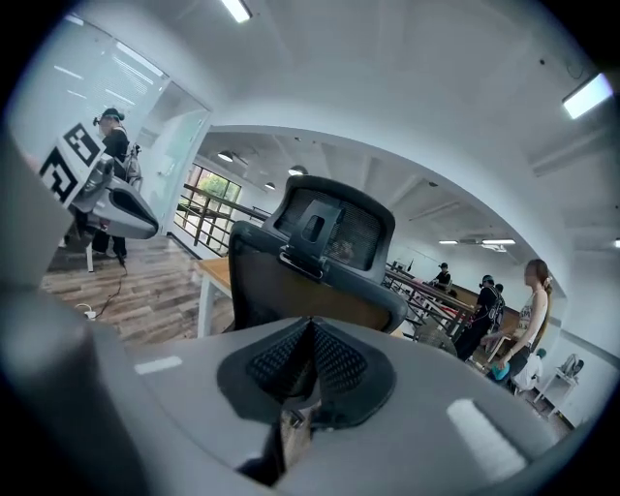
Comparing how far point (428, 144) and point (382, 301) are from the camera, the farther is point (428, 144).
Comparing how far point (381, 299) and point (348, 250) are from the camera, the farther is point (348, 250).
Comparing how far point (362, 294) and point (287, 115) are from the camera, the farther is point (287, 115).
